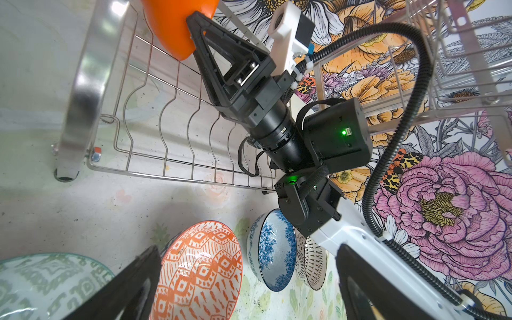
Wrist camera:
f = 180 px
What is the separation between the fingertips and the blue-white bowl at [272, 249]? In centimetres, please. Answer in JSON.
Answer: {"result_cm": 29.4}
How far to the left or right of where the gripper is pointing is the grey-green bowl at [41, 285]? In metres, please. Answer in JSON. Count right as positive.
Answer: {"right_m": -0.161}
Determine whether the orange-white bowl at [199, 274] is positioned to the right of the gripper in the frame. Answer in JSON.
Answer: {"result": false}
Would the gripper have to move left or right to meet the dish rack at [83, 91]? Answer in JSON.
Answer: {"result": "left"}
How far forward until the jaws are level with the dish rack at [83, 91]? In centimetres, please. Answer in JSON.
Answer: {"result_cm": 2.7}
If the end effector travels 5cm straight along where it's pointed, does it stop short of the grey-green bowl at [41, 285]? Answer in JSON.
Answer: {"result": false}
